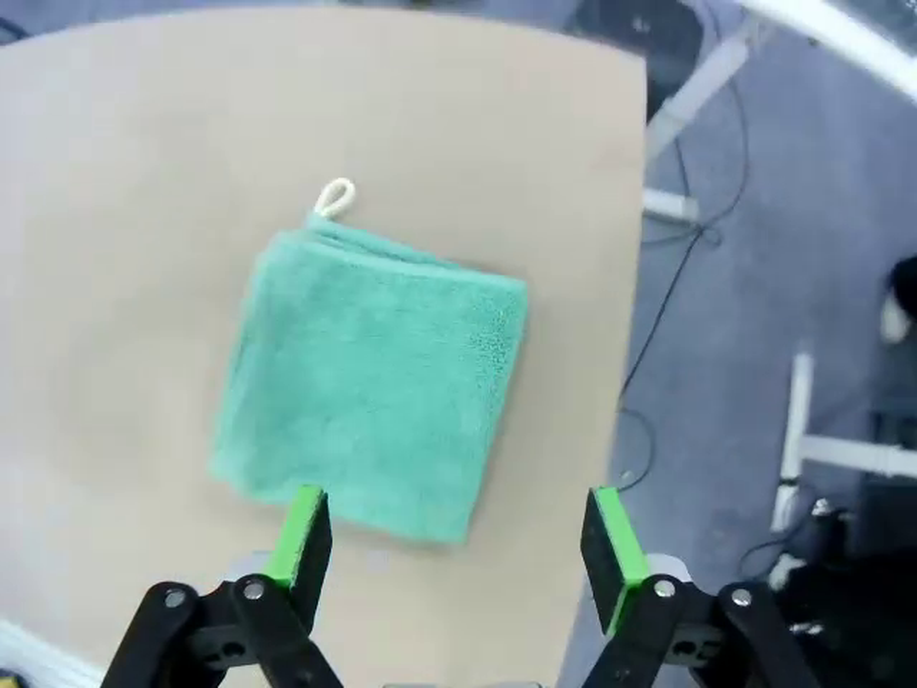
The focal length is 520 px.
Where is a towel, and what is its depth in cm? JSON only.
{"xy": [374, 383], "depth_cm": 31.6}
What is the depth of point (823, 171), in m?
1.314
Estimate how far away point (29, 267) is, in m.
0.330
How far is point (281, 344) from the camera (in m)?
0.307
